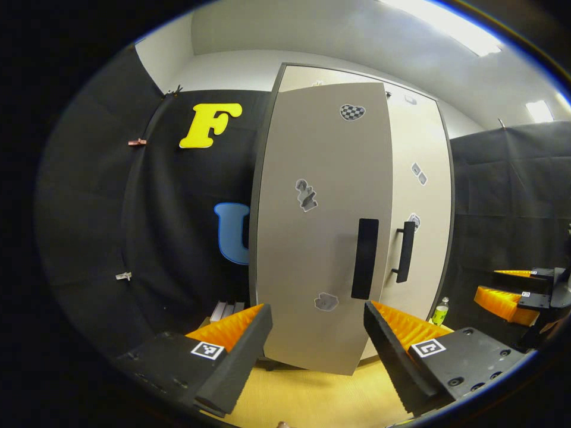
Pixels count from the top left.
how far away is pixel 333,143 from pixel 198,143
A: 167 millimeters
B: 720 millimeters
C: 347 millimeters
Answer:
B: 720 millimeters
depth of pixel 213,248
A: 824 millimeters
B: 389 millimeters
C: 1747 millimeters
D: 183 millimeters
Answer:
A: 824 millimeters
How far is pixel 269,196 from where the picture was taken?
A: 359 millimeters
B: 250 millimeters
Answer:
A: 359 millimeters
So which is further, pixel 333,143 or pixel 446,289?
A: pixel 446,289
B: pixel 333,143
Answer:
A: pixel 446,289
